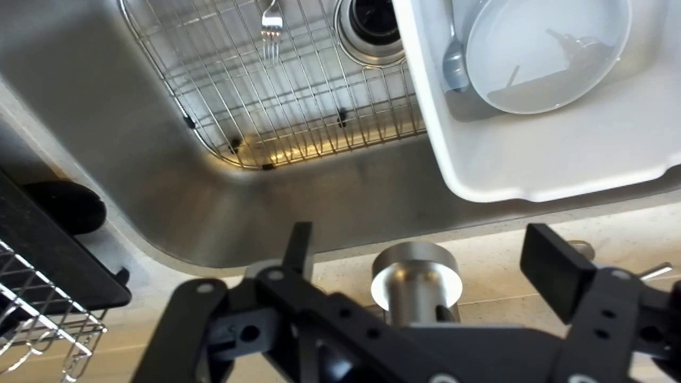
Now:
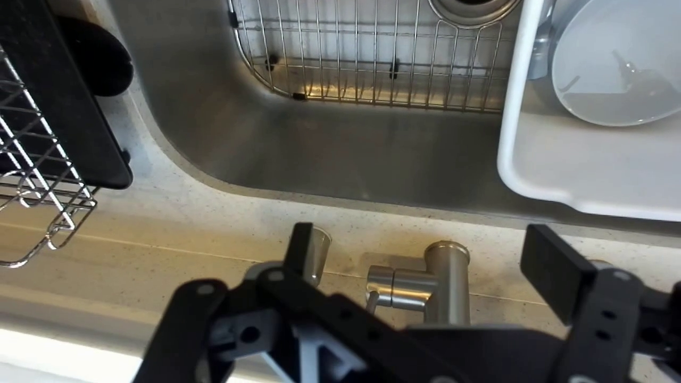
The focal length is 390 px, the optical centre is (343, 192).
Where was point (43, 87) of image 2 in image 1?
[35, 243]
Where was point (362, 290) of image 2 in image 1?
hidden
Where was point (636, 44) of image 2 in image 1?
[536, 37]
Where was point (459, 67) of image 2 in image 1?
[396, 99]
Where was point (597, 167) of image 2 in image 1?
[541, 155]
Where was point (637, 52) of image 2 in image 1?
[540, 42]
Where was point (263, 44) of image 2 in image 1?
[221, 134]
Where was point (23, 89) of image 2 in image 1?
[15, 255]
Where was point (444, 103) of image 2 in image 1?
[397, 133]
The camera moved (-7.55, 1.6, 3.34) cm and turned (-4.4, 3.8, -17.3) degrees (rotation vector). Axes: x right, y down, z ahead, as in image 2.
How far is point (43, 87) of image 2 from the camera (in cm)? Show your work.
Same point in image 1: (35, 243)
Lens distortion: small
Corrected for the turn = (35, 243) rotated by (4.4, -3.8, 17.3) degrees = (-7, 112)
Shift in x = -7 - 43 = -50 px
Pixels from centre = -7 - 343 = -350 px
Depth = (focal length * move right - pixels from centre * move ahead) / shift = (390 * (-7.55) - (-350) * 3.34) / (-50) = (-2944.5 - (-1169)) / (-50) = -1775.5 / (-50) = 35.5 cm
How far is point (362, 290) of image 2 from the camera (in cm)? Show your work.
Same point in image 1: hidden, so can't triangulate
Depth by eye ~ 52.2 cm
